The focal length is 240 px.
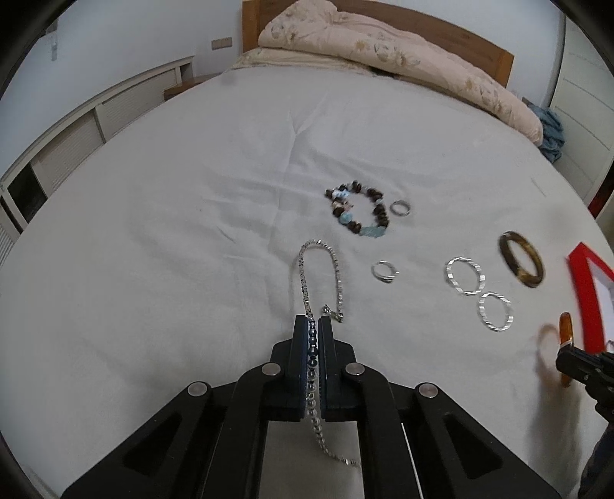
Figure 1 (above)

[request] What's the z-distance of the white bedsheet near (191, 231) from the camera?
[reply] 18.8 cm
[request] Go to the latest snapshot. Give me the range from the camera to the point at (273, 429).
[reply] 10.5 cm
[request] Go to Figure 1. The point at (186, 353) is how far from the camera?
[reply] 12.7 cm
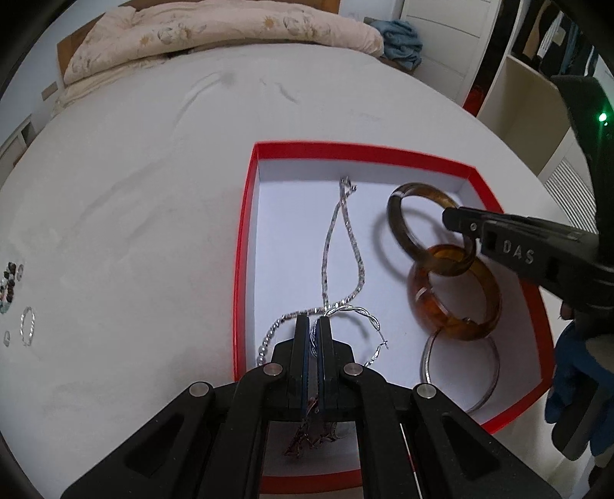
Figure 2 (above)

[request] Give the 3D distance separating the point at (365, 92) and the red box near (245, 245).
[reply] 41.5 cm
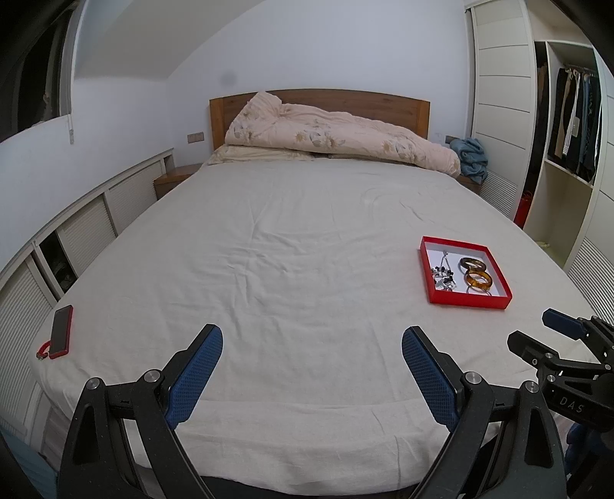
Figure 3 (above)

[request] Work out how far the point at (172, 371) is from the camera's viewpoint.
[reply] 7.0 cm
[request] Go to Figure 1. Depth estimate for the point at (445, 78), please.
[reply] 73.1 cm
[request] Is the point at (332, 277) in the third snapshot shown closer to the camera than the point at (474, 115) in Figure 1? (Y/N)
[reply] Y
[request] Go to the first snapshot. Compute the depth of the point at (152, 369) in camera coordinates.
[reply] 11.6 cm
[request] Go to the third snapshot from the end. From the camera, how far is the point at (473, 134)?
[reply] 45.8 cm
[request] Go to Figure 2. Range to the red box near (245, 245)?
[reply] 12.5 cm
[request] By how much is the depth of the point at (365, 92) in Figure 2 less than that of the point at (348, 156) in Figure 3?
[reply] 106.3 cm
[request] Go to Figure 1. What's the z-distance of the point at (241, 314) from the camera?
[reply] 14.6 cm
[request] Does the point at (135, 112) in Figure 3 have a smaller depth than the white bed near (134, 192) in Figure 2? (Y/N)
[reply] N
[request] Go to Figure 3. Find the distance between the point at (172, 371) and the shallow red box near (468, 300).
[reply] 49.3 cm
